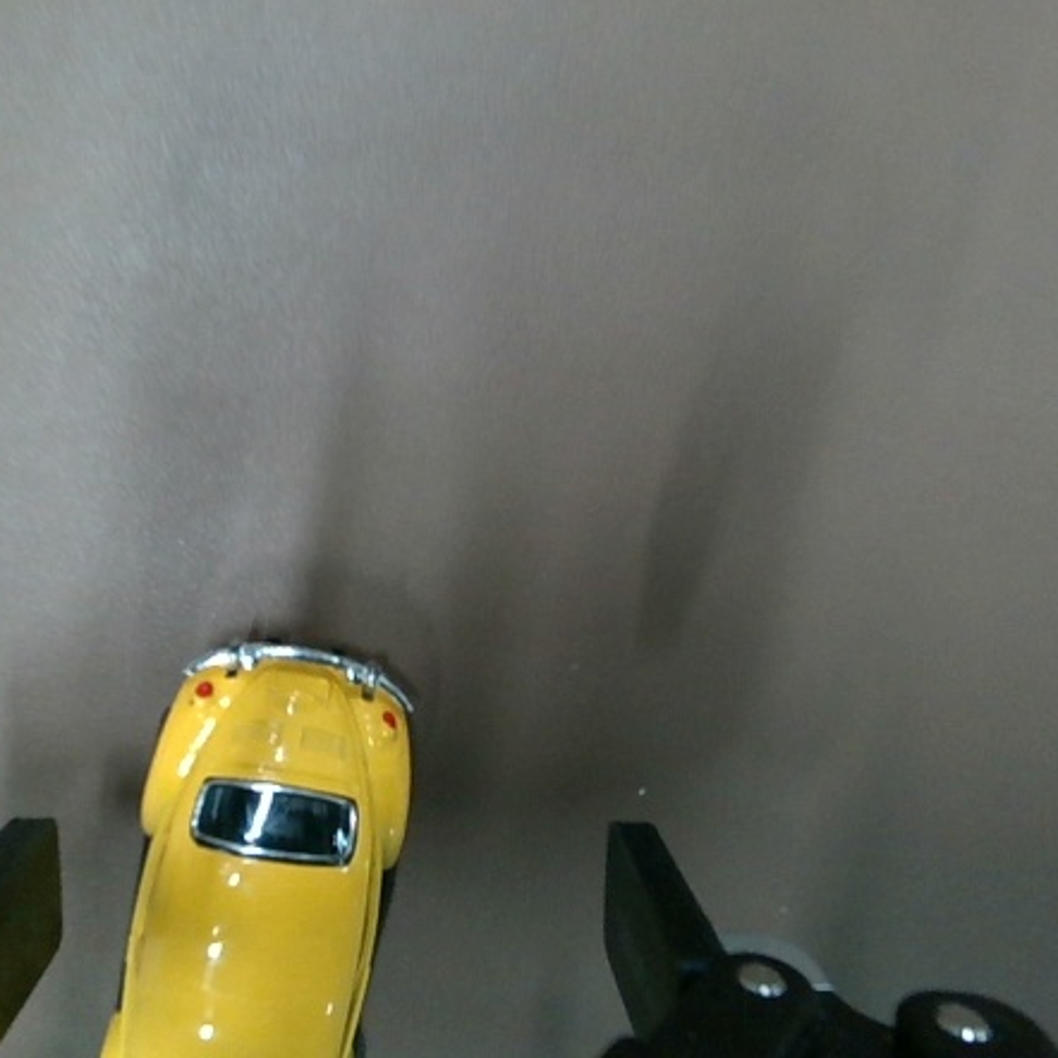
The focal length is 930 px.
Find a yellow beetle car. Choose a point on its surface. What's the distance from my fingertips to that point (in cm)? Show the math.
Where the fingertips would meet: at (336, 844), depth ≈ 16.4 cm
Yellow beetle car: at (278, 771), depth ≈ 14.2 cm
Forward = object depth - fingertip depth = 14.2 - 16.4 = -2.2 cm
Right of the fingertips ≈ -0.8 cm
Down from the fingertips ≈ -2.0 cm
Total distance = sqrt(forward^2 + right^2 + down^2) = sqrt((-2.2)^2 + (-0.8)^2 + (-2.0)^2) = 3.1 cm
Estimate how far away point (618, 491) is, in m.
0.17
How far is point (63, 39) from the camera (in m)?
0.16
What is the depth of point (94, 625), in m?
0.17
